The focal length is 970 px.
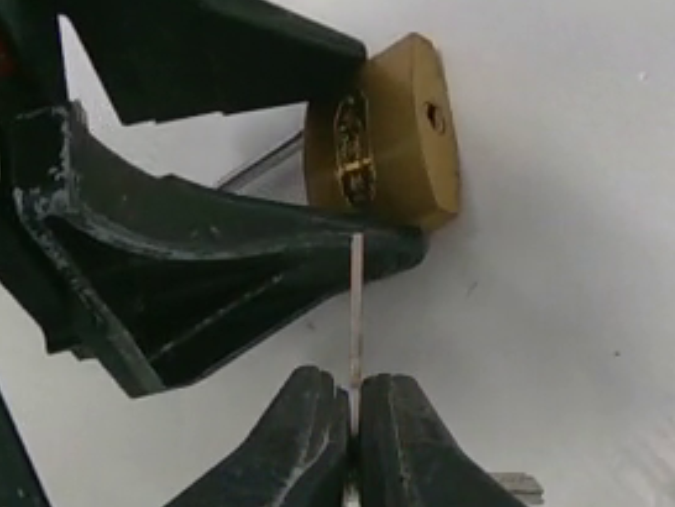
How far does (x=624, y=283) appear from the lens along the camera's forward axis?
222 mm

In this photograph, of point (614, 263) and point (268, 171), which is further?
point (268, 171)

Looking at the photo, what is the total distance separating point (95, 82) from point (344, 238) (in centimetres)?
20.2

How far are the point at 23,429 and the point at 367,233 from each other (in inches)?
9.22

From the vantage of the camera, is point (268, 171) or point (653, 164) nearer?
point (653, 164)

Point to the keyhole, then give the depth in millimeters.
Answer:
[433,124], 262 millimeters

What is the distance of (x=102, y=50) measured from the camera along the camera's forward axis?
0.858 ft

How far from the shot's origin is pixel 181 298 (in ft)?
0.774

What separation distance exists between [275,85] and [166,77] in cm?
3.1

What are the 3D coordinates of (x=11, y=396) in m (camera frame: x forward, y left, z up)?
(0.429, 0.143, -0.064)

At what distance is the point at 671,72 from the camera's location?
0.729 feet

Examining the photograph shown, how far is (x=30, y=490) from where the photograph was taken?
15.79 inches

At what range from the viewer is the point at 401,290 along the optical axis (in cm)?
27.1

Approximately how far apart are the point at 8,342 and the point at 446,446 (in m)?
0.372

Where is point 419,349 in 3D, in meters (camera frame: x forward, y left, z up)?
(0.262, -0.023, -0.027)

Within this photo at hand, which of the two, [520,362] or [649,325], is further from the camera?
[520,362]

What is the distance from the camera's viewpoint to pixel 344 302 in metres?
0.286

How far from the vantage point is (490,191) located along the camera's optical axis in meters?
0.254

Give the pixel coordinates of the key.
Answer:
(357, 310)
